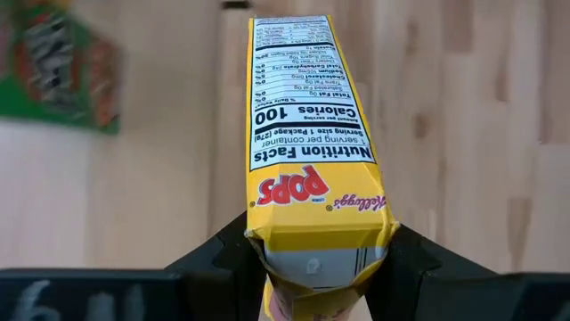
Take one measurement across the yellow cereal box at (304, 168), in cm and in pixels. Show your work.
Physical size ≈ 3.3 cm
Edge pixels: (247, 168), (378, 168)
Apparent size = 378 − 247 = 131 px
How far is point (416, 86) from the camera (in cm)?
38.7
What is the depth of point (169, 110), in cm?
24.2
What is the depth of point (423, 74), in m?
0.387
